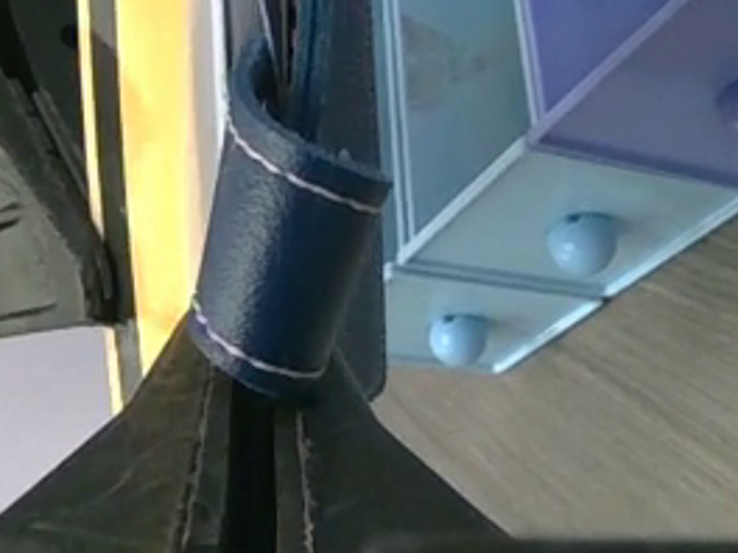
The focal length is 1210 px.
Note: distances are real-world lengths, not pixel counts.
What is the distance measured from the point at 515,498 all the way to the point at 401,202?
0.12 metres

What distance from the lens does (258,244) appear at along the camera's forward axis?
10.4cm

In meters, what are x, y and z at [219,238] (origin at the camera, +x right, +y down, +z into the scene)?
(-0.014, -0.003, 0.108)

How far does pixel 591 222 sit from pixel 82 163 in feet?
0.56

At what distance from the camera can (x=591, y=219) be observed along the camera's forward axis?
348mm

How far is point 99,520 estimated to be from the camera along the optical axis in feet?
0.27

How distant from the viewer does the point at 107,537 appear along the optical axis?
80mm

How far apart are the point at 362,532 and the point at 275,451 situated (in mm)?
19

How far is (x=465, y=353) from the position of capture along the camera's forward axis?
41.3 cm

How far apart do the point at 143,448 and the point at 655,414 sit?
0.968 ft

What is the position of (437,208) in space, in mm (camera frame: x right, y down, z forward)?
(21, -22, 383)

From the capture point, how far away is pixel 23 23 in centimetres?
26.0

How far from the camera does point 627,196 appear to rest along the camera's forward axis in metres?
0.34

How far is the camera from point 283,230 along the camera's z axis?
0.338 feet

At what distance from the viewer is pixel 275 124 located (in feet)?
0.34

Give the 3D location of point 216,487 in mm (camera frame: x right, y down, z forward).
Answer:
(-12, 16, 91)
